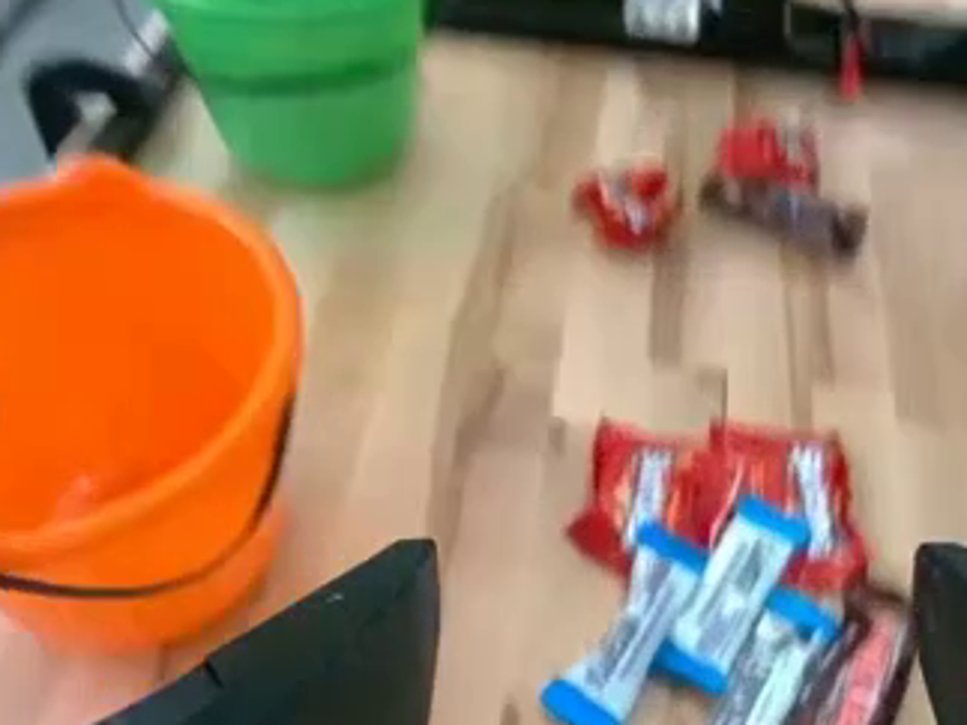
Operator: Using column numbers that increase to the right, is the column of the red packet seen at x=639, y=462 the smaller number compared with the orange pail?
Robot: no
Operator: Is the gripper's right side, from the camera's view, the side facing the orange pail?
Robot: no
Operator: If only the right half of the picture were kept, would the red packet seen at x=639, y=462 be cropped out?
Robot: no
